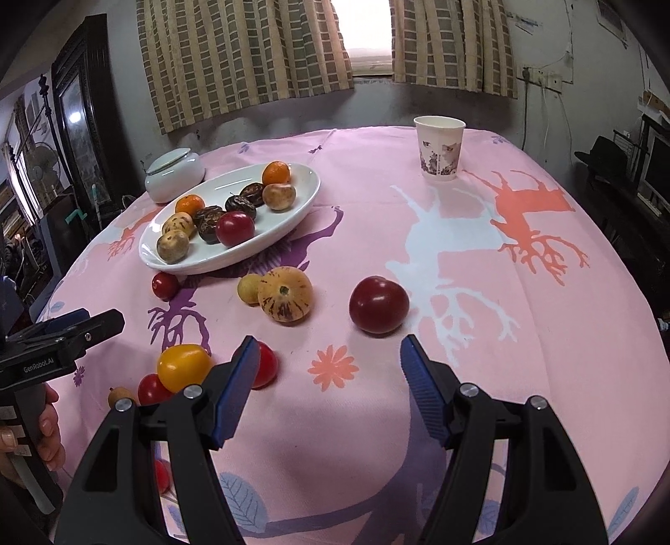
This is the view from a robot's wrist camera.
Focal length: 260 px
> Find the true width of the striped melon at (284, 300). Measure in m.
approximately 0.041 m
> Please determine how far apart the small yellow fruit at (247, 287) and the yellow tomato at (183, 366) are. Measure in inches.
approximately 3.3 in
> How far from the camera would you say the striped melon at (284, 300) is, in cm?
approximately 17.9 cm
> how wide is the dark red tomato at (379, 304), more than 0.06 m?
no
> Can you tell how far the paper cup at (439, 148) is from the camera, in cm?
approximately 28.5 cm
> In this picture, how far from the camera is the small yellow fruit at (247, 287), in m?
approximately 0.202 m
